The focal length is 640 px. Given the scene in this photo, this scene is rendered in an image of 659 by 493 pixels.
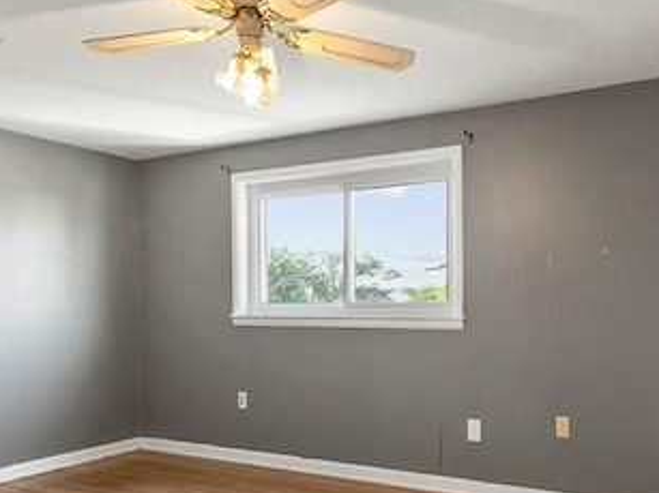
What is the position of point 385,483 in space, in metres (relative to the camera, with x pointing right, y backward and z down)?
(0.35, -3.81, 1.46)

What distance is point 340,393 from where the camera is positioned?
411 cm

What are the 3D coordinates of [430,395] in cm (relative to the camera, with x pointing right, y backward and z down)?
(61, -374, 90)

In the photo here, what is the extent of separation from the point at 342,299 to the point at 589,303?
5.43 ft

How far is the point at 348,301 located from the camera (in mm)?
4265

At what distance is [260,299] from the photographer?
15.5 feet

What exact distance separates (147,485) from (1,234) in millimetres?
1861

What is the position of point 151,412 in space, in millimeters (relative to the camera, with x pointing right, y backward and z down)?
(-1362, -5080, 1307)

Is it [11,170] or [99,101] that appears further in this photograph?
[11,170]

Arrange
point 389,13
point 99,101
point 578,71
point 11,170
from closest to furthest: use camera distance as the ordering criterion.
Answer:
point 389,13 < point 578,71 < point 99,101 < point 11,170

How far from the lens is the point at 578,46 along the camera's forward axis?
282 cm

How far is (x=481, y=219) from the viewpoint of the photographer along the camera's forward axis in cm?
366

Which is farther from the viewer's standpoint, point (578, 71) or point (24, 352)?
point (24, 352)

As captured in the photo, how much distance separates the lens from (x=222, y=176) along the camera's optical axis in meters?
4.85

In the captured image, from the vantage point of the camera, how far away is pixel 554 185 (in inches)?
135

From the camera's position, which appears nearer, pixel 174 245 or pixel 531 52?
pixel 531 52

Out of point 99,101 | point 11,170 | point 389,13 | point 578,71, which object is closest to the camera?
point 389,13

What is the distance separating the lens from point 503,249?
3.56 metres

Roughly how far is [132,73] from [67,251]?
191 cm

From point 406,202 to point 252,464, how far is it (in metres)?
2.09

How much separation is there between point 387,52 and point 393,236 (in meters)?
1.89

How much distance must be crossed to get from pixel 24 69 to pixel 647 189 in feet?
10.0

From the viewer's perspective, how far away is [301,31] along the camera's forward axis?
2323 millimetres
